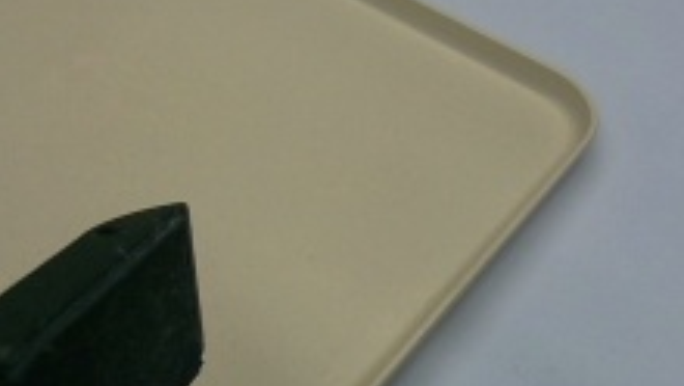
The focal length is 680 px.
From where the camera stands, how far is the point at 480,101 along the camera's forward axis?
0.289 metres

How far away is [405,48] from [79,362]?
26.2 cm

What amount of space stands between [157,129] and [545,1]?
214mm

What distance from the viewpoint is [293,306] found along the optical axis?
218 millimetres

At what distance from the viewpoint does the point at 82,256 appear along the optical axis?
8.2cm

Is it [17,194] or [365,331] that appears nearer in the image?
[365,331]

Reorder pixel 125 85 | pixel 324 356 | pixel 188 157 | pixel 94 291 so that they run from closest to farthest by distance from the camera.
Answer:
pixel 94 291 → pixel 324 356 → pixel 188 157 → pixel 125 85

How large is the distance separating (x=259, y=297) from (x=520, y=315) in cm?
8.4

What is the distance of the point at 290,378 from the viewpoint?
201 millimetres

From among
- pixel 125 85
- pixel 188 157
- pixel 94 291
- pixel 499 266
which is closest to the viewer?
pixel 94 291

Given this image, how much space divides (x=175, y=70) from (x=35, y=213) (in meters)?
0.086

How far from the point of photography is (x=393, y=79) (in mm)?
298

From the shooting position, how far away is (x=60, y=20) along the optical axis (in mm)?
317

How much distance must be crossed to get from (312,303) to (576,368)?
0.086m

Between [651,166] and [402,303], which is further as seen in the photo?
[651,166]

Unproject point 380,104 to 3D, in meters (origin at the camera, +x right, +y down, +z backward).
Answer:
(0.017, -0.037, -0.286)

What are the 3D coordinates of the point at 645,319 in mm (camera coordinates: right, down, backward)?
(103, 43, -217)

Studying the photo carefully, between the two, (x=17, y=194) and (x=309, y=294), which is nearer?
(x=309, y=294)

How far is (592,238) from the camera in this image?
241 millimetres

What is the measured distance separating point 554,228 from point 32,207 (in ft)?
0.593

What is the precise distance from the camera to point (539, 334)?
21.3 cm

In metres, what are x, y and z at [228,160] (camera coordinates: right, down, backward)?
(-0.041, -0.012, -0.262)

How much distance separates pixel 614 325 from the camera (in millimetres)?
215
